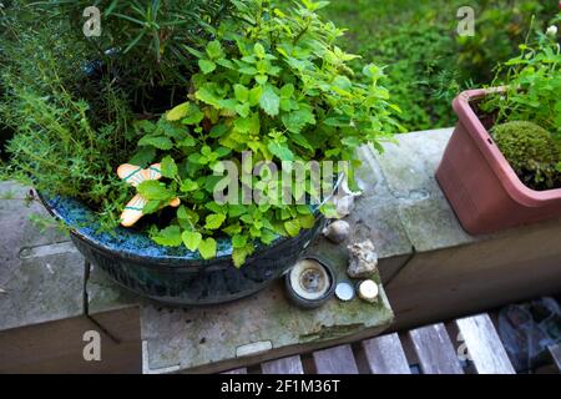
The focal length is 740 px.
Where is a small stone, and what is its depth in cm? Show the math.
Location: (362, 259)
Opposite edges: (359, 277), (367, 240)
Apparent size = √((367 - 359)² + (277 - 240)²) = 38 px
Physical size ≈ 5.5 cm
Depth = focal length · physical size / apparent size = 740 · 5.5 / 38 = 107.1 cm
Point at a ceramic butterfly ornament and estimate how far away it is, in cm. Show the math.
Location: (139, 200)
Opposite edges: (132, 225), (141, 167)
Apparent size = √((141 - 132)² + (225 - 167)²) = 59 px
Physical size ≈ 6.7 cm
Depth = focal length · physical size / apparent size = 740 · 6.7 / 59 = 84.0 cm
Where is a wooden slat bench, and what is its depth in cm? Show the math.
Location: (408, 352)
Opposite edges: (228, 372), (557, 347)
Apparent size = √((557 - 228)² + (372 - 347)²) = 330 px
Physical size ≈ 53.5 cm
Depth = focal length · physical size / apparent size = 740 · 53.5 / 330 = 120.0 cm
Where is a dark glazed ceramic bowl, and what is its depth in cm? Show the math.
Location: (175, 262)
Opposite edges: (47, 210), (279, 274)
Apparent size = √((279 - 47)² + (274 - 210)²) = 241 px
Physical size ≈ 28.7 cm
Depth = focal length · physical size / apparent size = 740 · 28.7 / 241 = 88.1 cm
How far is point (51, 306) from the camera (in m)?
1.044
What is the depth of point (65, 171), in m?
0.850
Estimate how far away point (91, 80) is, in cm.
94.5
